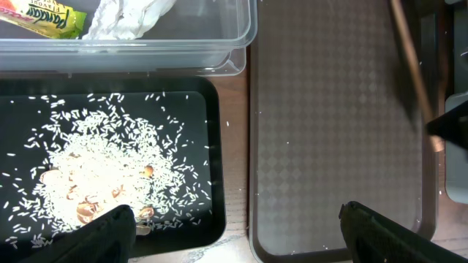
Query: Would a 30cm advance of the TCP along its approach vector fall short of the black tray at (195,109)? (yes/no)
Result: No.
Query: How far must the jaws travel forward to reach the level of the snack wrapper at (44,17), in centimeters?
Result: 20.0
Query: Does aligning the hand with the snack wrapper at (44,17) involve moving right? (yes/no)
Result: No.
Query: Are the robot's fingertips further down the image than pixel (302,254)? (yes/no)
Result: No.
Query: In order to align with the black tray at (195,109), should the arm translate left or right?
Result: left
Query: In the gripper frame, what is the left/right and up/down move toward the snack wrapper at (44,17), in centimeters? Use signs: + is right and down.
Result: [-19.8, -7.2]
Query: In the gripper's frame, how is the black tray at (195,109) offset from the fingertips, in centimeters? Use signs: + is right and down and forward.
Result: [-4.9, 3.3, 20.6]
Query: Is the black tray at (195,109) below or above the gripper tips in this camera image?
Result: Above.
